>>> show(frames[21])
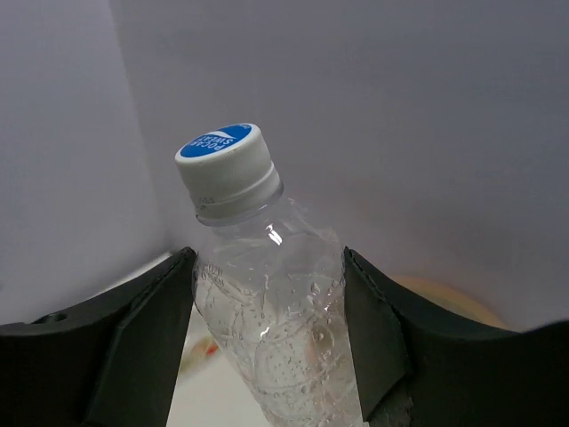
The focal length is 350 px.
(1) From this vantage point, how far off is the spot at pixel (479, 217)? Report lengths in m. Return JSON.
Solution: {"estimate_m": 0.418}
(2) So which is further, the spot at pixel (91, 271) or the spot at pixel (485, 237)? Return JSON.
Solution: {"estimate": "spot at pixel (91, 271)"}
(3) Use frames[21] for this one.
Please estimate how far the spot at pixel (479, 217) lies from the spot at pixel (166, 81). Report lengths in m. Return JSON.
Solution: {"estimate_m": 0.614}
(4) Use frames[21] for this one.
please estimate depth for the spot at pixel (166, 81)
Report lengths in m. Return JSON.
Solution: {"estimate_m": 0.697}
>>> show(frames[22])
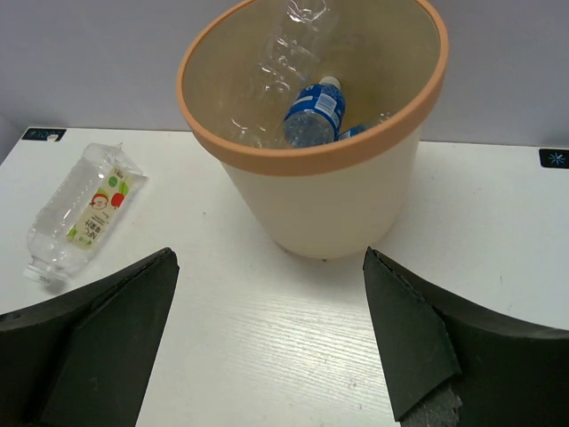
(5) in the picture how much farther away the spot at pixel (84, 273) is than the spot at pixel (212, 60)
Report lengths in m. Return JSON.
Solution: {"estimate_m": 0.179}
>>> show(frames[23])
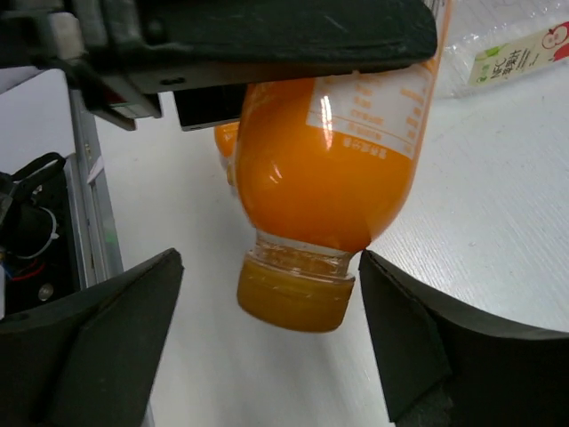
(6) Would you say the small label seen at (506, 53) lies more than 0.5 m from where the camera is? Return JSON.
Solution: {"estimate": false}
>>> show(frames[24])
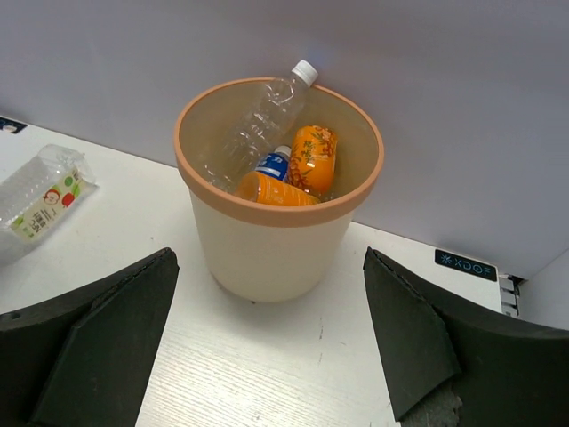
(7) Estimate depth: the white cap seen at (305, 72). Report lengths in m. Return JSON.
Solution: {"estimate_m": 0.444}
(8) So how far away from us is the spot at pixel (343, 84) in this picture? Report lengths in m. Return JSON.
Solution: {"estimate_m": 0.473}
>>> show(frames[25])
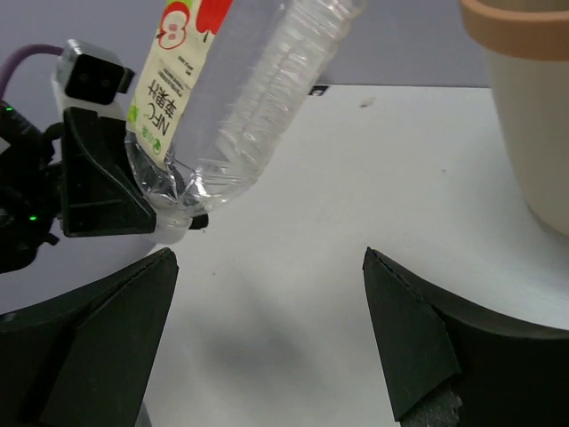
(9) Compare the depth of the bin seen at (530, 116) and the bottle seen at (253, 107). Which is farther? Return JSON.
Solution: {"estimate": "bin"}
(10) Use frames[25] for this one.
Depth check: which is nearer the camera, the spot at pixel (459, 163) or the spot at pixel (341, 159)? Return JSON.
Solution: {"estimate": "spot at pixel (459, 163)"}
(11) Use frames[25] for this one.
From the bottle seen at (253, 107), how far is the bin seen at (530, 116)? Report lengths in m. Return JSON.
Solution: {"estimate_m": 0.202}
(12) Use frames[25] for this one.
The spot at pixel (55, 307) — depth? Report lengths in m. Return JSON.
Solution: {"estimate_m": 0.084}
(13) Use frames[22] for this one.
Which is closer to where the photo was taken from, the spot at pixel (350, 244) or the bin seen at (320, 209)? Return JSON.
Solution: {"estimate": "bin seen at (320, 209)"}
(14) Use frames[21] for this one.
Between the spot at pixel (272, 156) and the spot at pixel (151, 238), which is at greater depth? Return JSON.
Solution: {"estimate": "spot at pixel (151, 238)"}
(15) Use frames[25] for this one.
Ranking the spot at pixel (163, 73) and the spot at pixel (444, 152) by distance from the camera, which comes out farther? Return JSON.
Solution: {"estimate": "spot at pixel (444, 152)"}
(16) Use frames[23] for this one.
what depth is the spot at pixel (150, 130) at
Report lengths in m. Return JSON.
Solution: {"estimate_m": 0.469}
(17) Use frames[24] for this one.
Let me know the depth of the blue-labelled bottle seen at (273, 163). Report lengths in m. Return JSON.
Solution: {"estimate_m": 0.489}
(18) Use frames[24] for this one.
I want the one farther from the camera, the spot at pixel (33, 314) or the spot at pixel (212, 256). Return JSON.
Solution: {"estimate": "spot at pixel (212, 256)"}
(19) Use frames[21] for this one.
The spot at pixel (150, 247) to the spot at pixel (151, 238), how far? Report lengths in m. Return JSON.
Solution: {"estimate_m": 0.027}
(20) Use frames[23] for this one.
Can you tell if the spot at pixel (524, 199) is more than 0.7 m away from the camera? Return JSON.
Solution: {"estimate": false}
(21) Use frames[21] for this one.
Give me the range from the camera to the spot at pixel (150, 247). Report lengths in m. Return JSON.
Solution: {"estimate_m": 0.972}
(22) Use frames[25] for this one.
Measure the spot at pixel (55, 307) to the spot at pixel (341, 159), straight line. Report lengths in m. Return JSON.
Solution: {"estimate_m": 0.573}
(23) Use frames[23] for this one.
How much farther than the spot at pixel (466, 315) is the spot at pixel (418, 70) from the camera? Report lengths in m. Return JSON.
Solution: {"estimate_m": 0.020}
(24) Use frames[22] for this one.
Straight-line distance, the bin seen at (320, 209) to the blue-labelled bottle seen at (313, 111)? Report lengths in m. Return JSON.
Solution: {"estimate_m": 0.117}
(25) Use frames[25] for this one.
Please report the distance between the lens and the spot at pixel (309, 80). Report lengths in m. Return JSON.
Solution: {"estimate_m": 0.205}
